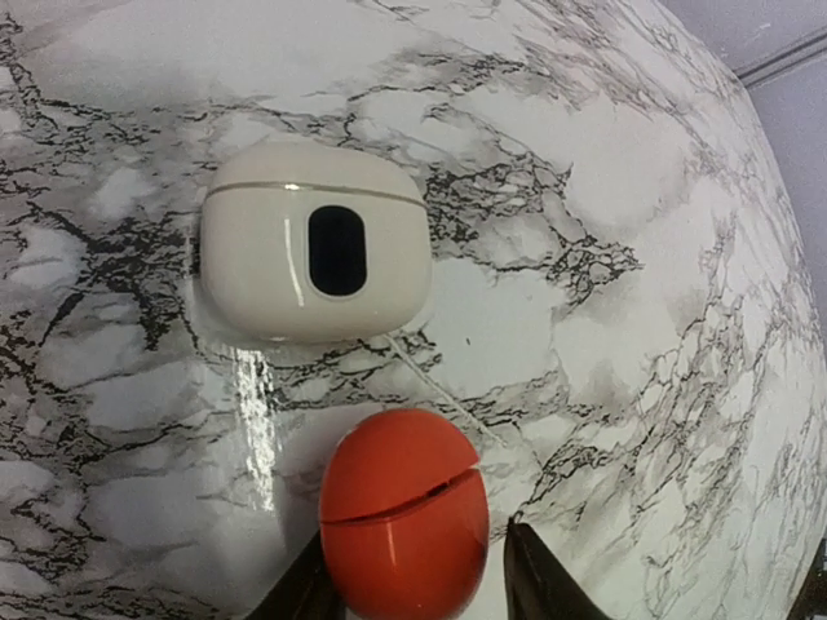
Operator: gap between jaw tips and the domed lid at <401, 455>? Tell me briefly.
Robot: Estimated at 0.029 m.
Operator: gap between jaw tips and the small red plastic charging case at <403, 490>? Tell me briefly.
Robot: Estimated at 0.025 m.
